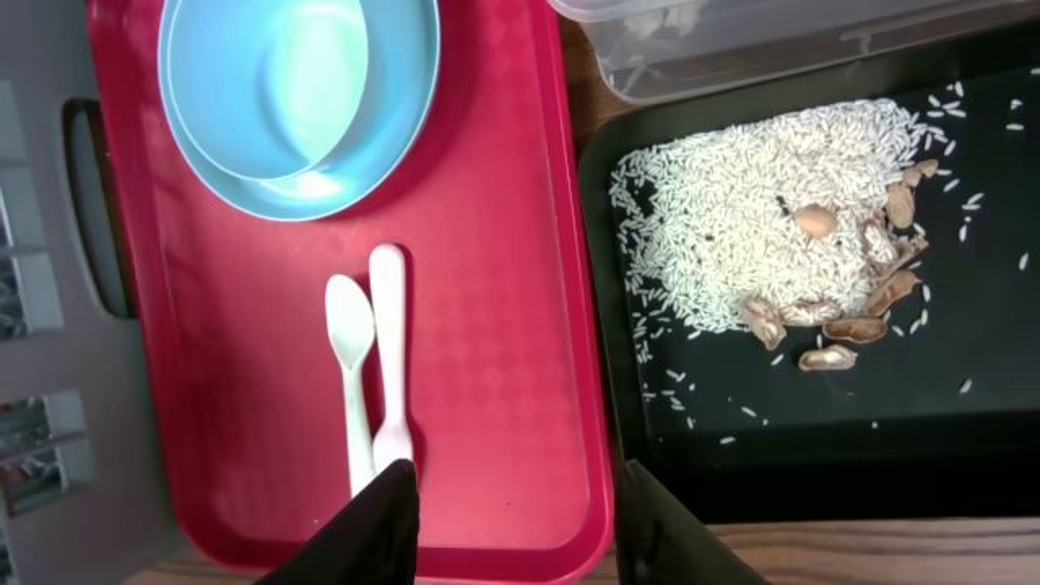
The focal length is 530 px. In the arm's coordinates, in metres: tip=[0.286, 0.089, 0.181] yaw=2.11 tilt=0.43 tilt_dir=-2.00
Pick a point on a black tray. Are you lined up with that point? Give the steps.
Black tray: at (944, 462)
Where the gripper would land: (603, 336)
Offset right in the image ≈ 0.156 m
Offset up in the image ≈ -0.055 m
Image right, in the arm's axes = (cos(yaw), sin(yaw)) = (cos(2.11), sin(2.11)) = (-0.513, 0.858)
Image up, in the arm's axes = (-sin(yaw), cos(yaw)) = (-0.858, -0.513)
Move = offset right × image right + offset up × image up = 0.156 × (-0.513, 0.858) + (-0.055) × (-0.858, -0.513) = (-0.033, 0.162) m
Goal = tip + move = (0.286, 0.089) + (-0.033, 0.162) = (0.253, 0.251) m
Distance to move = √((-0.033)² + 0.162²) = 0.165 m
Lined up (within 0.02 m)? 0.165 ≥ 0.02, so no
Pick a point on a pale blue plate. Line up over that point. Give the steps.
Pale blue plate: at (301, 197)
Where the gripper would land: (603, 336)
Offset right in the image ≈ -0.181 m
Offset up in the image ≈ 0.072 m
Image right, in the arm's axes = (cos(yaw), sin(yaw)) = (cos(2.11), sin(2.11)) = (-0.513, 0.858)
Image up, in the arm's axes = (-sin(yaw), cos(yaw)) = (-0.858, -0.513)
Move = offset right × image right + offset up × image up = -0.181 × (-0.513, 0.858) + 0.072 × (-0.858, -0.513) = (0.031, -0.192) m
Goal = tip + move = (0.286, 0.089) + (0.031, -0.192) = (0.317, -0.103) m
Distance to move = √(0.031² + (-0.192)²) = 0.194 m
Lined up to begin with (within 0.02 m)? 0.194 ≥ 0.02, so no
